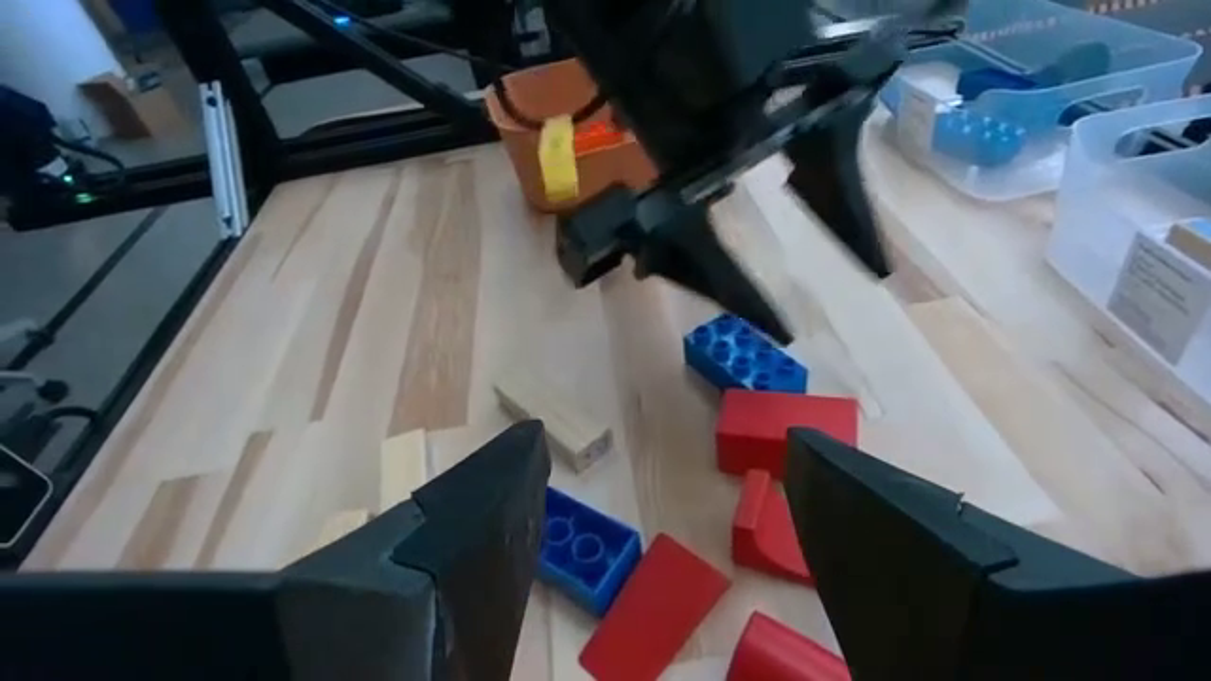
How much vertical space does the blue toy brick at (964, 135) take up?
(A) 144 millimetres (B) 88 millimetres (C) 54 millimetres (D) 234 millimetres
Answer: C
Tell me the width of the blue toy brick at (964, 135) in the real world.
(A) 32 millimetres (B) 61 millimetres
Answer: A
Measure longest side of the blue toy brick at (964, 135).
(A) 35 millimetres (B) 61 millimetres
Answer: B
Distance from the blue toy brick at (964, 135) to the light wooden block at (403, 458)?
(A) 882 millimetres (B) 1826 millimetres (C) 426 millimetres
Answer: C
